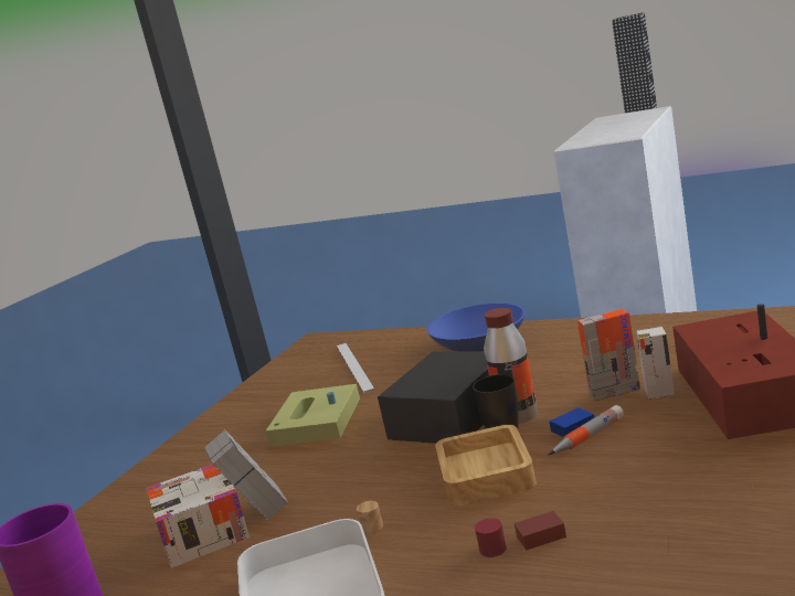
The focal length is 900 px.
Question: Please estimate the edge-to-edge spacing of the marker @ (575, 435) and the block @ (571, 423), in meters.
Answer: 0.004

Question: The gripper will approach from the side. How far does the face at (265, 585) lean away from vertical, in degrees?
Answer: 90

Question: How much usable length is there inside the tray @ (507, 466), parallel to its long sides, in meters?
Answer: 0.086

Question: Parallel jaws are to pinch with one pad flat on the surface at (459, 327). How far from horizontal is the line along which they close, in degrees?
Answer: 48

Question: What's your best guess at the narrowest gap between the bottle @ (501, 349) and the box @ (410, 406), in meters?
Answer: 0.006

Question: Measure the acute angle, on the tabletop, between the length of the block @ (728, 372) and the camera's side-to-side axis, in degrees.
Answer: 88

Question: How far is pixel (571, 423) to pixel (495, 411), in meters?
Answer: 0.081

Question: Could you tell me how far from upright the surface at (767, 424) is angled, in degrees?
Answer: 0

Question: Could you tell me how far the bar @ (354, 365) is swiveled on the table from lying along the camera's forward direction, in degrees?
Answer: 10

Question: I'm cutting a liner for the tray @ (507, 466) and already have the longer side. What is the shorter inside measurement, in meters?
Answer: 0.073

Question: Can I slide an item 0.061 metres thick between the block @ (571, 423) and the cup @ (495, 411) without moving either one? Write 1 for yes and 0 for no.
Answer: 0

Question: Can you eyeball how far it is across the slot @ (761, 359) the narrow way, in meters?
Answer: 0.009

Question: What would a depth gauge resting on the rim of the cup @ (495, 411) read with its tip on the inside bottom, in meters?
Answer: 0.056

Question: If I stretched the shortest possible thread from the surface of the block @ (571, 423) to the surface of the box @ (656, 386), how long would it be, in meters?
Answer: 0.076

